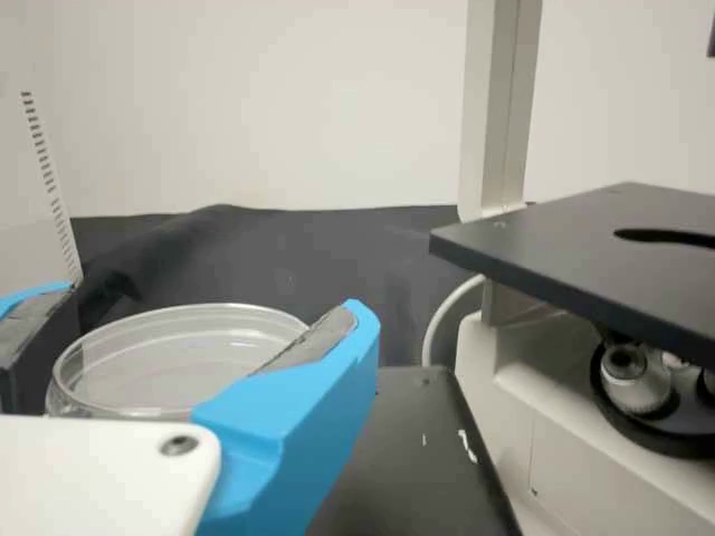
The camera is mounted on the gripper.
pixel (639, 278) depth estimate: 18.9 cm.
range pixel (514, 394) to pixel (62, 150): 110.4 cm.
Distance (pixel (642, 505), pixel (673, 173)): 90.4 cm.
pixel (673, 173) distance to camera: 92.9 cm.
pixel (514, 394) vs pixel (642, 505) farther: Pixel (514, 394).
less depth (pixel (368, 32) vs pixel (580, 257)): Pixel (580, 257).
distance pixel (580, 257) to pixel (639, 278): 2.7 cm.
